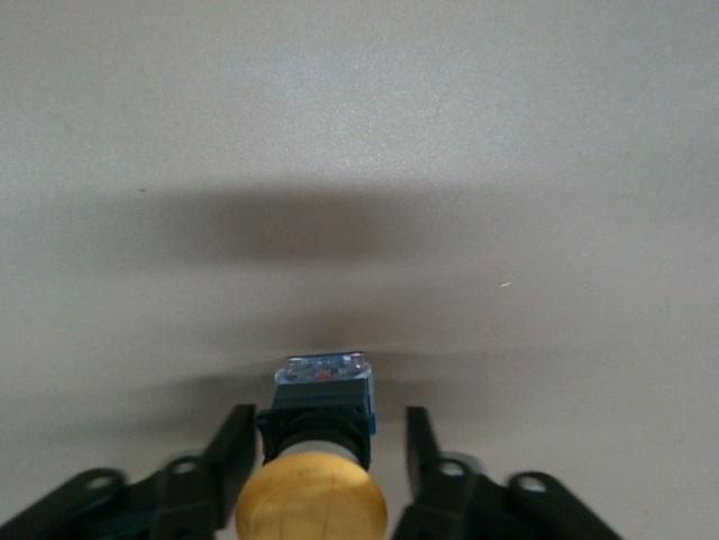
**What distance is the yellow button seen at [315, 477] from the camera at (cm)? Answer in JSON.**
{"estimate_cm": 10.6}

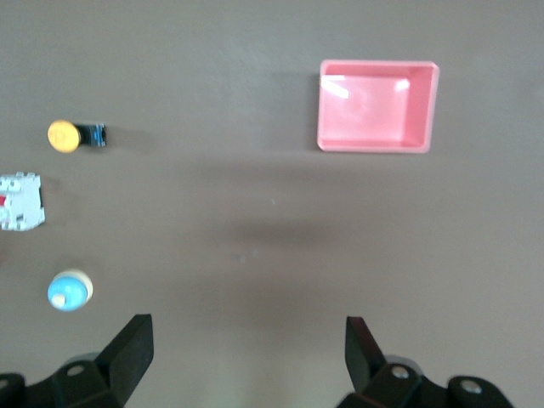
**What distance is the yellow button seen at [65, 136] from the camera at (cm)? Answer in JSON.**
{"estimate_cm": 41.8}

